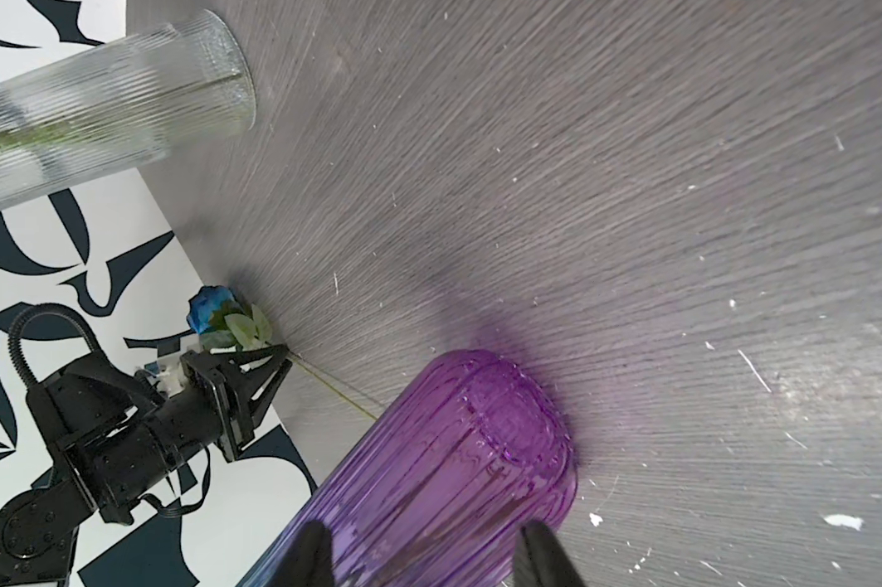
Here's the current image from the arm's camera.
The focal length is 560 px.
Depth of the vase near column 105, row 110 from the viewer? Use a full sentence.
The scene depth at the vase near column 105, row 110 is 36.7 centimeters.
